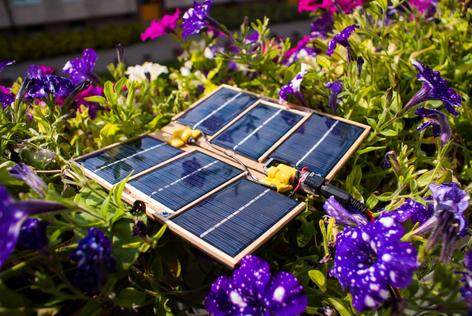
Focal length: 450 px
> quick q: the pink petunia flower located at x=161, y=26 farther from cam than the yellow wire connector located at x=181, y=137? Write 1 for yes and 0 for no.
1
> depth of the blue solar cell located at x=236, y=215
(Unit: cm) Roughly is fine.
32 cm.
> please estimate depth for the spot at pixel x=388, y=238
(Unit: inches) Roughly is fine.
11 in.
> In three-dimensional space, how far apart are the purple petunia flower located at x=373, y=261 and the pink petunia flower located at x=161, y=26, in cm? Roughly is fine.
36 cm.
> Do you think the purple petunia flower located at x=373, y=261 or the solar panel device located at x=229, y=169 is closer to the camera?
The purple petunia flower.
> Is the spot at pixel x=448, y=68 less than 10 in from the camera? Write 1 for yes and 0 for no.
0
